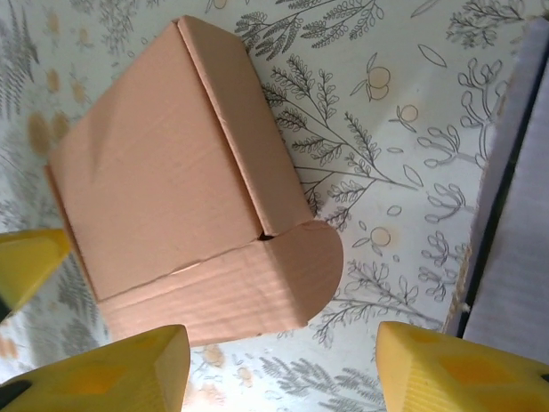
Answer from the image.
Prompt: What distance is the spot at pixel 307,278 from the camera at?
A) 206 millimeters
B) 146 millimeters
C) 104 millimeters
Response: B

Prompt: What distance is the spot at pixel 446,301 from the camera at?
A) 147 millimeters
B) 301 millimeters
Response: A

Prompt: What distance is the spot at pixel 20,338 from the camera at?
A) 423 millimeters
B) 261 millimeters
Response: A

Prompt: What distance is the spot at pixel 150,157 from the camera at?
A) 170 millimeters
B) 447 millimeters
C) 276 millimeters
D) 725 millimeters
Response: A

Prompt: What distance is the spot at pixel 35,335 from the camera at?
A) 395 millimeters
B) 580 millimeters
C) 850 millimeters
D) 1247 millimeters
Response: A

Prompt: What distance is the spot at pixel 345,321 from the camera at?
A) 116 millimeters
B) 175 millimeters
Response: B

